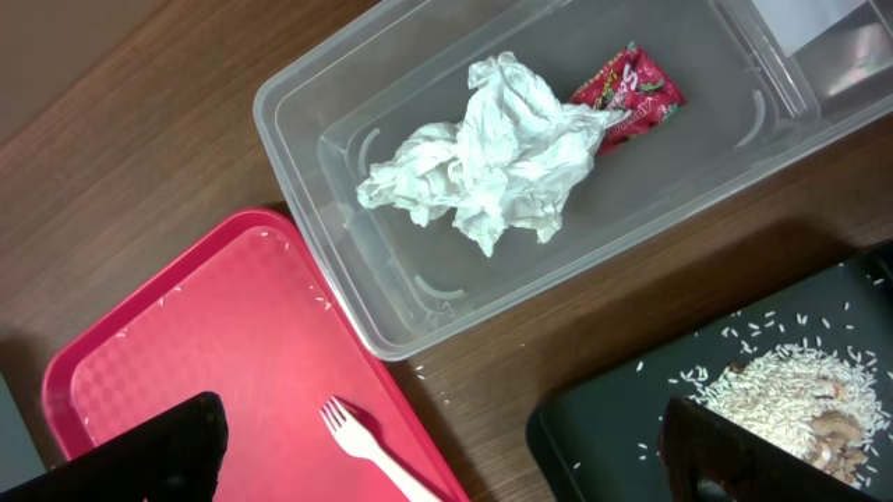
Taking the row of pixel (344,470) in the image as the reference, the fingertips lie above it.
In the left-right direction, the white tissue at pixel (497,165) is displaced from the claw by 0.035 meters to the right.
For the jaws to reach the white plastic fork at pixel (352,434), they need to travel 0.072 meters to the left, 0.209 meters down and 0.191 meters forward.
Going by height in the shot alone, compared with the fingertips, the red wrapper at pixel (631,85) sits higher.
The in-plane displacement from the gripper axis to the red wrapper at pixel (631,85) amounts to 0.127 meters to the right and 0.045 meters up.
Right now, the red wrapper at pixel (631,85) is 0.287 meters from the gripper tips.
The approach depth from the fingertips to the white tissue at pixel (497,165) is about 0.228 meters.
